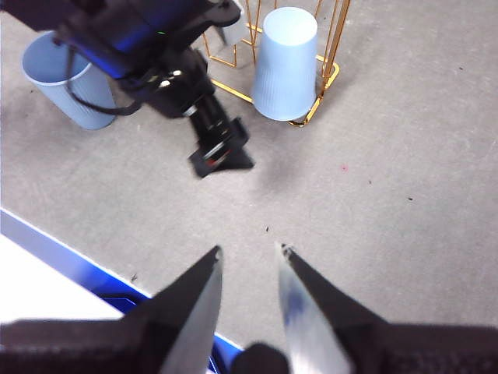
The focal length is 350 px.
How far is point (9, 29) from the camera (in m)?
0.545
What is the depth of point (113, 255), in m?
0.409
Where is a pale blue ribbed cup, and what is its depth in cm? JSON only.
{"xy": [284, 97], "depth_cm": 40.9}
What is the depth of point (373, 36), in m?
0.555
